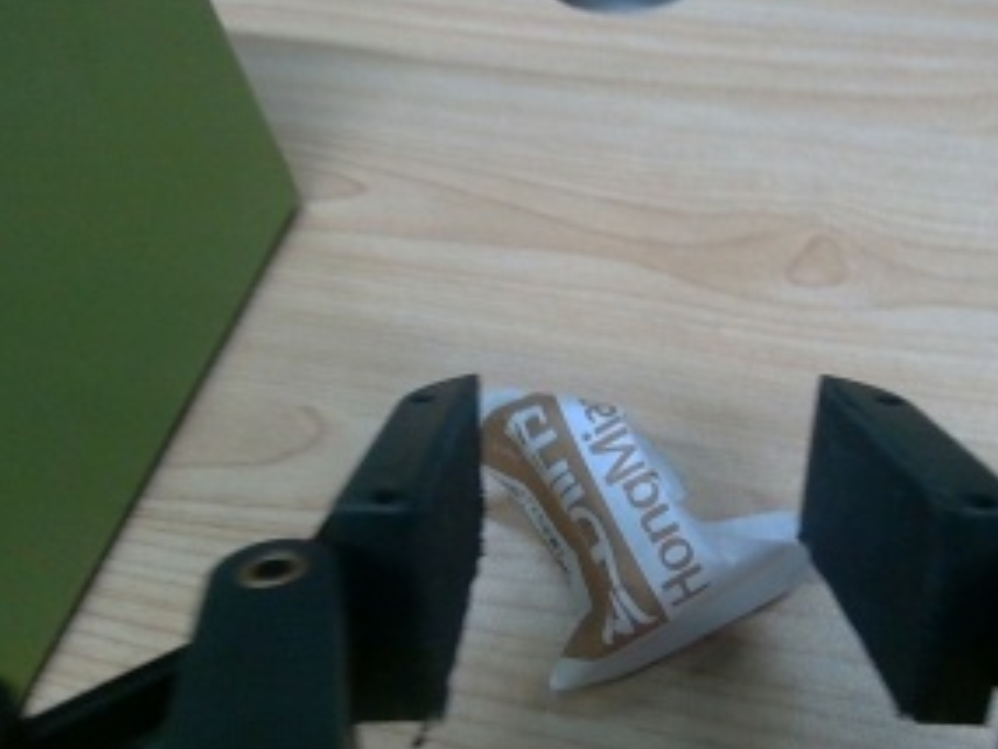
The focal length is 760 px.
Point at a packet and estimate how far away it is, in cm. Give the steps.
Position in the image: (625, 540)
Edge pixels: (615, 406), (687, 644)
Apparent size = sqrt((687 - 615)**2 + (644 - 406)**2) = 249 px
Physical size ~ 3.7 cm
Distance from the camera = focal length * physical size / apparent size = 760 * 3.7 / 249 = 11.3 cm
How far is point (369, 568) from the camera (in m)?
0.071
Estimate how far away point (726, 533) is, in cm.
11.3
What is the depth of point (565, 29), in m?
0.209
